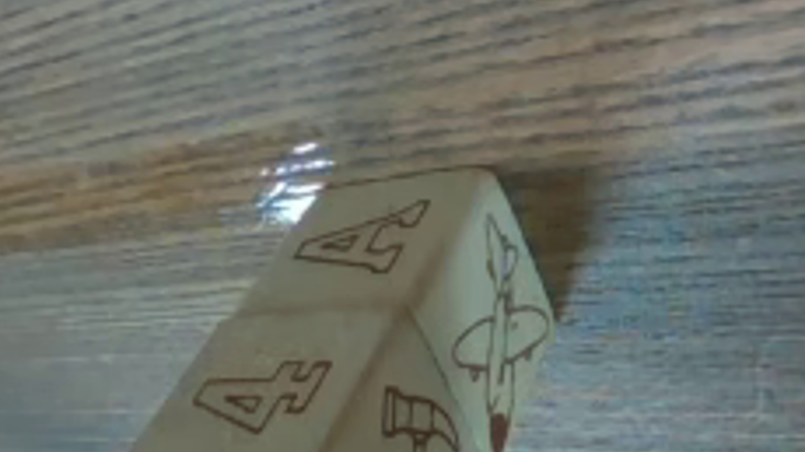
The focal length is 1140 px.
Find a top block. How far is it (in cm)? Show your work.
Location: (404, 243)
Endpoints: (308, 211), (542, 343)
Size in pixels = √((542 − 308)² + (343 − 211)²) = 269 px
True size ≈ 3.8 cm
Distance from the camera = focal length × true size / size in pixels = 1140 × 3.8 / 269 = 16.1 cm
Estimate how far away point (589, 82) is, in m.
0.139
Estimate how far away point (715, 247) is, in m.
0.146
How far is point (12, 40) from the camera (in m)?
0.183
